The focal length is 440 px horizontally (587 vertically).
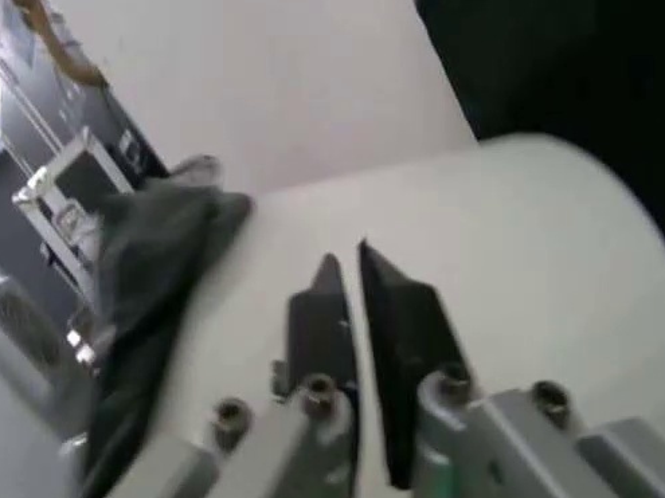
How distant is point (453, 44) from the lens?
0.344 m

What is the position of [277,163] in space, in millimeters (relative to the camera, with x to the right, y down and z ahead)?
(-80, -91, 619)

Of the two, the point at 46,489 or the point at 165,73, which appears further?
the point at 46,489

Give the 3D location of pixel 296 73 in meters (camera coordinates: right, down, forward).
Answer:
(-0.044, -0.154, 0.514)

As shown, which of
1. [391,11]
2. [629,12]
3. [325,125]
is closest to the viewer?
[629,12]

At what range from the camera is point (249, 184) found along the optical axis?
687 mm

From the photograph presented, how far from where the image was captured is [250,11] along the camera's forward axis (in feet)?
1.655

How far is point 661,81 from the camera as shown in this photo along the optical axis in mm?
287

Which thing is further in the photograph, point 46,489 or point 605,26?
point 46,489

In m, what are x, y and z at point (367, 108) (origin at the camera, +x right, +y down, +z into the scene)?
(0.036, -0.115, 0.482)

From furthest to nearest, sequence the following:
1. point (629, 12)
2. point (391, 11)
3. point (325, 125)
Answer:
point (325, 125) → point (391, 11) → point (629, 12)

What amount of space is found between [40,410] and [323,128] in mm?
1367

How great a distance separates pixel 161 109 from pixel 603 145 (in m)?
0.634

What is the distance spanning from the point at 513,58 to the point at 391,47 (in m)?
0.135

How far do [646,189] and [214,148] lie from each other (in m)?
0.561

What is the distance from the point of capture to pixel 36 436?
1.336 m

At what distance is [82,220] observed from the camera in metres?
1.089

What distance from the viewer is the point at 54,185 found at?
104.8 centimetres

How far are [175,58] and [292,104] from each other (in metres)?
0.214

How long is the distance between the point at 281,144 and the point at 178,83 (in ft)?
0.643

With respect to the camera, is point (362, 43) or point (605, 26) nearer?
point (605, 26)

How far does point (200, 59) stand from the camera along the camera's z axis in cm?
59.9

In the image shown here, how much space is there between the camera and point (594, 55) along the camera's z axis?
29.9 cm
